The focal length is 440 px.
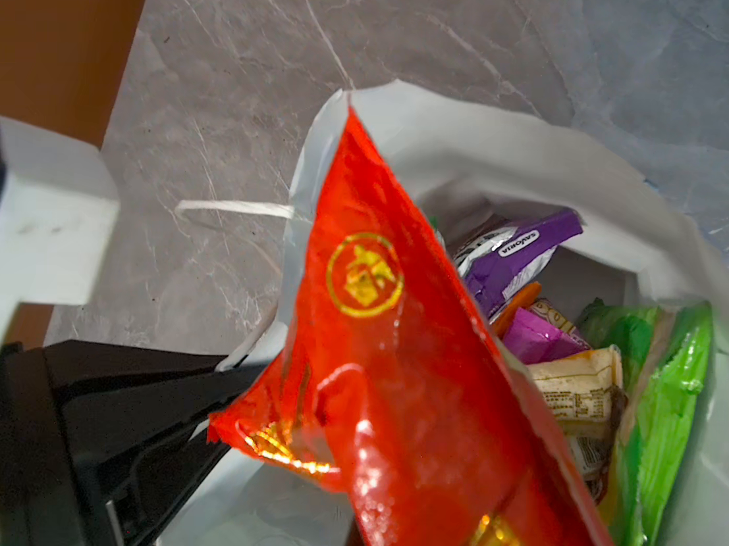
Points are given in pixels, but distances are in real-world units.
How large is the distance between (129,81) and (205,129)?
17.6 cm

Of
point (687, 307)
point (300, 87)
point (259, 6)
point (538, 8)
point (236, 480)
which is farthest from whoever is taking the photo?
point (259, 6)

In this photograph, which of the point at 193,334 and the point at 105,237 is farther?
the point at 193,334

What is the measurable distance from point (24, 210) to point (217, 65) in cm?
56.4

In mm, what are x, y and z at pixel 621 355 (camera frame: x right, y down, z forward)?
(139, 41, 232)

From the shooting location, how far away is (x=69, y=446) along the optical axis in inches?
5.20

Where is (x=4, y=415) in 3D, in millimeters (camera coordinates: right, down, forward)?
(-99, 36, 136)

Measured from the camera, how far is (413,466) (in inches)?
2.86

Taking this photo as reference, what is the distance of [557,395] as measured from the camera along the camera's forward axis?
0.228 m

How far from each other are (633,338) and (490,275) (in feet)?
0.263

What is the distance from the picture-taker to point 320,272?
8.3 cm

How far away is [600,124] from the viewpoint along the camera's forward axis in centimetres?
37.2

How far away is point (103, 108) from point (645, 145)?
0.725 metres

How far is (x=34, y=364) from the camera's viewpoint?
148mm

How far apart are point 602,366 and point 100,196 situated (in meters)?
0.227

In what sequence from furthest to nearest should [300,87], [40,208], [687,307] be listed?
[300,87]
[687,307]
[40,208]

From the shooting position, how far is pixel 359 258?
80 millimetres

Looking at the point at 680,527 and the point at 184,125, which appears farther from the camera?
the point at 184,125

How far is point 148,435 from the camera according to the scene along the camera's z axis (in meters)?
0.143

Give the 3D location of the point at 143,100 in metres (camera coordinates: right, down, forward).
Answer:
(-0.304, -0.228, 0.631)

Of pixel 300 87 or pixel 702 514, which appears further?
pixel 300 87

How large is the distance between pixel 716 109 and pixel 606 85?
88mm

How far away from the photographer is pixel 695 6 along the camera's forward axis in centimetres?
34.8
